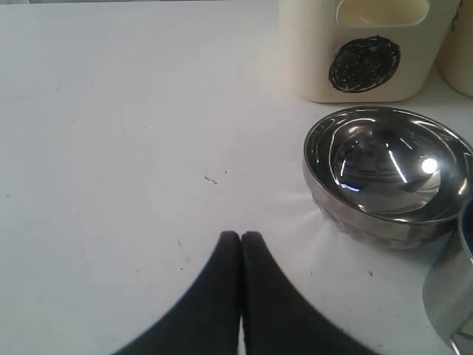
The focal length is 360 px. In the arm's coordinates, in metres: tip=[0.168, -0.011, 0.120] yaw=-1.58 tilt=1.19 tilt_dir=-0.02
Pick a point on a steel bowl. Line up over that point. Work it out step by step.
Steel bowl: at (388, 171)
Where the gripper would land: below the image
Offset right in the image ≈ 0.110 m
Offset up in the image ≈ 0.122 m
Image right, in the arm's axes = (cos(yaw), sin(yaw)) = (cos(-1.58), sin(-1.58)) = (-0.009, -1.000)
Image up, in the arm's axes = (-sin(yaw), cos(yaw)) = (1.000, -0.009)
Move = offset right * image right + offset up * image up = 0.110 * (-0.009, -1.000) + 0.122 * (1.000, -0.009) = (0.121, -0.111) m
New position = tip + move = (0.168, -0.011) + (0.121, -0.111) = (0.289, -0.122) m
Length of the move = sqrt(0.121^2 + (-0.111)^2) = 0.164 m
Lined up already (within 0.02 m)? 0.164 >= 0.02, so no
